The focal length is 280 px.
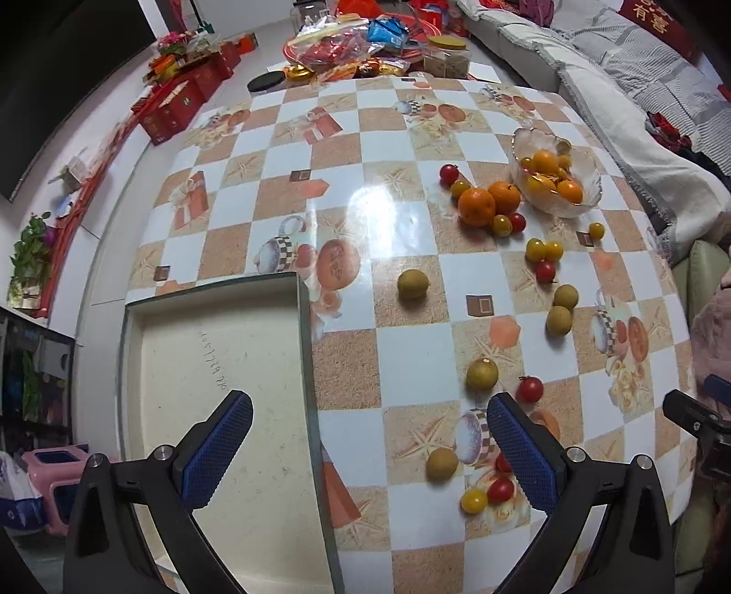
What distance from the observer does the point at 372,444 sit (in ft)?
0.677

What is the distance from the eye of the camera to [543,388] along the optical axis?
0.208 metres

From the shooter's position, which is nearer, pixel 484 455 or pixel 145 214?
pixel 484 455

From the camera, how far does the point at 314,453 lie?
0.578ft

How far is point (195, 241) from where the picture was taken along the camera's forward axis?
0.922 feet

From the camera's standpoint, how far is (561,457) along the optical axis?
61mm

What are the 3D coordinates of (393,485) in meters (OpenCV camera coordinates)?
(0.020, 0.138, 0.194)

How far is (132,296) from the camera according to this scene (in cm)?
25.9

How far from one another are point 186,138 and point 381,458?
1.850ft

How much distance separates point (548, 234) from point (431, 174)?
0.486 feet

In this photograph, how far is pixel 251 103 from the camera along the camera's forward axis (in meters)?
0.375

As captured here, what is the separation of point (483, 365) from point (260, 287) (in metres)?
0.196

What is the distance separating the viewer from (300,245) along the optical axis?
0.267 metres

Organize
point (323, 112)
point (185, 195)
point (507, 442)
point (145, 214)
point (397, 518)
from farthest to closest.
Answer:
1. point (145, 214)
2. point (323, 112)
3. point (185, 195)
4. point (397, 518)
5. point (507, 442)

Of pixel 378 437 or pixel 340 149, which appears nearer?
pixel 378 437

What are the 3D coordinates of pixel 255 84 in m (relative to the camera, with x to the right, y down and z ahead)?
(-0.267, -0.537, 0.463)

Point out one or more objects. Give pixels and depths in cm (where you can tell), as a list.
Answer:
- tray (219, 346): 23.4 cm
- bowl (589, 200)
- table (410, 346): 22.9 cm

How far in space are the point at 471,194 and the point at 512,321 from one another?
123 mm
